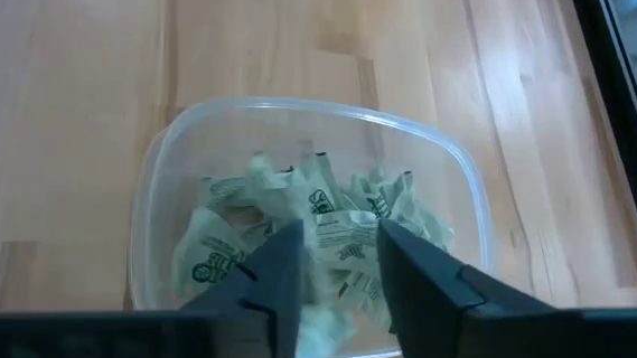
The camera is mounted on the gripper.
1. Estimate how far from the lens the surface at 443,201 is.
Options: 80.3 centimeters | 41.9 centimeters | 153.9 centimeters | 21.9 centimeters
21.9 centimeters
2. Depth estimate for the surface at 35,43, please.
Options: 16.0 centimeters | 29.7 centimeters
16.0 centimeters
3. Quick one: depth of the surface at 12,265?
Options: 13.5 centimeters | 25.8 centimeters
13.5 centimeters
